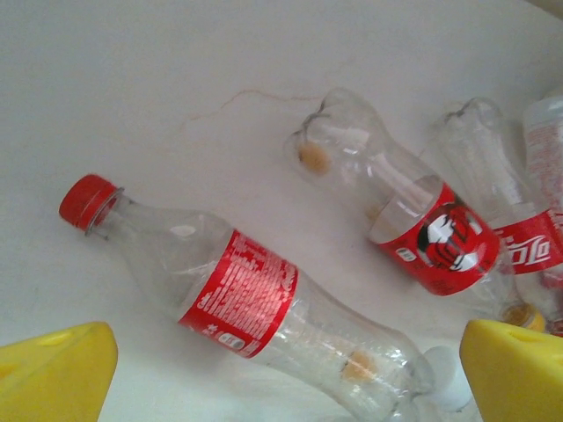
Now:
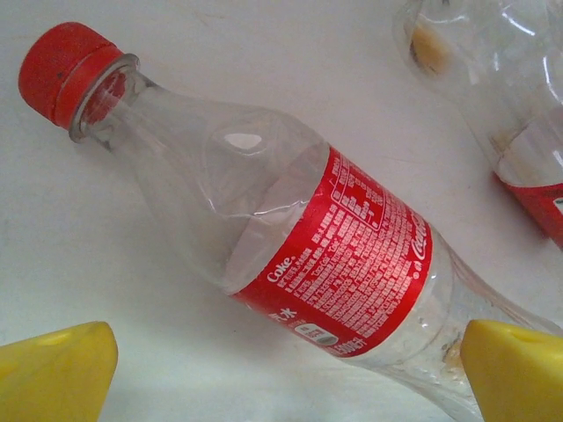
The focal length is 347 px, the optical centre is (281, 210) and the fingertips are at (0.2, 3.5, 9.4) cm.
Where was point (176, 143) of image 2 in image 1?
[145, 234]
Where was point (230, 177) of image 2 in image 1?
[175, 252]
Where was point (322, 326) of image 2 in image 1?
[233, 334]
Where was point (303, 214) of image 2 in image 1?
[215, 268]
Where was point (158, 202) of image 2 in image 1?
[135, 269]
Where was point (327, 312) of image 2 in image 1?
[234, 324]
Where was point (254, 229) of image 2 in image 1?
[189, 279]
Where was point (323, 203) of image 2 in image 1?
[226, 262]
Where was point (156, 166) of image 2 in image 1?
[133, 248]
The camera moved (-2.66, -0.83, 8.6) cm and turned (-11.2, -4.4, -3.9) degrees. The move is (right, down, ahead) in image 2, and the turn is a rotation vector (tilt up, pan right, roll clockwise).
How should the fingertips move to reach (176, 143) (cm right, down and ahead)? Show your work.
In image 1: (145, 234)
Lens distortion: small
Without the rotation = (145, 234) rotated by (11.2, 4.4, 3.9) degrees = (175, 158)
Shift in y = 158 - 143 = 15 px
Pixels from centre = 158 - 210 = -52 px
Depth = (focal length * move down - pixels from centre * move ahead) / shift = (347 * (-0.83) - (-52) * 8.6) / 15 = (-288.01 - (-447.2)) / 15 = 159.19 / 15 = 10.6 cm
Right of the camera = (x - centre x) * depth / focal length = (176 - 281) * 10.6 / 347 = -3.2 cm
Down from the camera = (y - centre y) * depth / focal length = (143 - 210) * 10.6 / 347 = -2.0 cm
From the fingertips = (right, down, depth) - fingertips = (-3.2, -2.0, 10.6) - (0.2, 3.5, 9.4) = (-3.4, -5.5, 1.2) cm
Between the fingers? no
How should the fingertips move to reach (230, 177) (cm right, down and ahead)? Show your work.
In image 1: (175, 252)
Lens distortion: small, but the point shifts too little to triangulate reliably
Depth by eye ~ 9.7 cm
Right of the camera = (x - centre x) * depth / focal length = (230 - 281) * 9.7 / 347 = -1.4 cm
Down from the camera = (y - centre y) * depth / focal length = (177 - 210) * 9.7 / 347 = -0.9 cm
From the fingertips = (right, down, depth) - fingertips = (-1.4, -0.9, 9.7) - (0.2, 3.5, 9.4) = (-1.6, -4.4, 0.3) cm
Between the fingers? no
